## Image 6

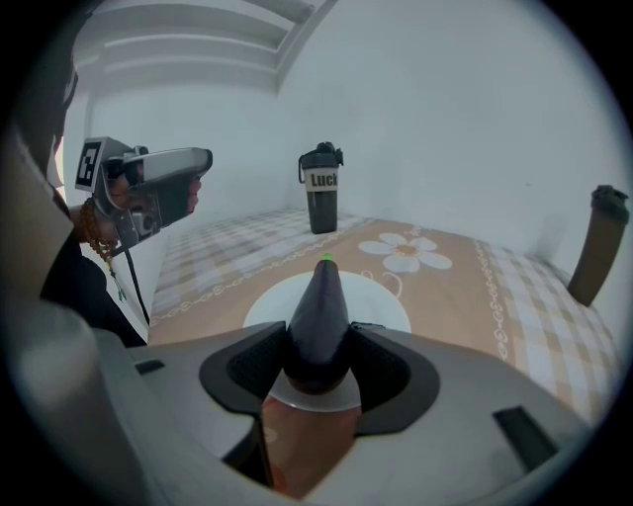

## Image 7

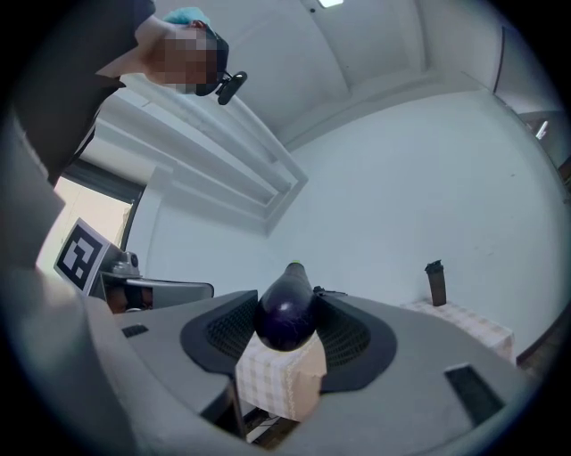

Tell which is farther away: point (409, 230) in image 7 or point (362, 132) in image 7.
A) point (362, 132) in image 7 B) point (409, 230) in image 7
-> A
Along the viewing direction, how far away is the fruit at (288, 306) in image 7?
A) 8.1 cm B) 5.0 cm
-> A
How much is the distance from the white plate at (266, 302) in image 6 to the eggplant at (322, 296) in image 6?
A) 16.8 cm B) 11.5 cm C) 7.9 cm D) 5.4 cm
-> C
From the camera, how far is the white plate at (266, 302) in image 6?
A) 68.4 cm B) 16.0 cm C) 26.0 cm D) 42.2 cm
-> B
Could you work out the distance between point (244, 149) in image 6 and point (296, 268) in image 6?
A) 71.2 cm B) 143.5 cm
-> A
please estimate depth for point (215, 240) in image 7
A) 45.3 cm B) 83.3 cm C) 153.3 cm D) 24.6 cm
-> B
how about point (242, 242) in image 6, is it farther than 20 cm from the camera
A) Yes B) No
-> A
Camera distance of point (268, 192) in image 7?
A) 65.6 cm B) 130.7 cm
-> B
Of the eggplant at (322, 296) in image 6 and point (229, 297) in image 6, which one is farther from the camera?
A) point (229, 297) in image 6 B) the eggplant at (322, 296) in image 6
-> A
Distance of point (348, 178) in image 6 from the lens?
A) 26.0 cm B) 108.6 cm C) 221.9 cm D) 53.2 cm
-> D
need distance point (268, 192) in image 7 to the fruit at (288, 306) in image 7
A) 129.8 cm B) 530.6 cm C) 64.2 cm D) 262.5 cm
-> A
